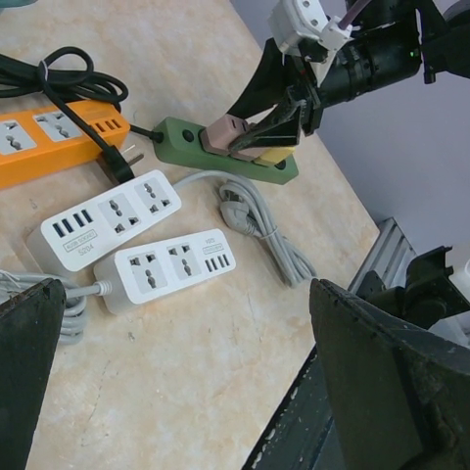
Is there more horizontal room between the orange power strip at (21, 146) and the right edge of the photo than between it and the left edge?
[a] no [b] yes
b
To shift a digital zoom from framing the orange power strip at (21, 146) to framing the green power strip at (179, 151), which horizontal direction must the view pan in the image, right or left?
[a] right [b] left
a
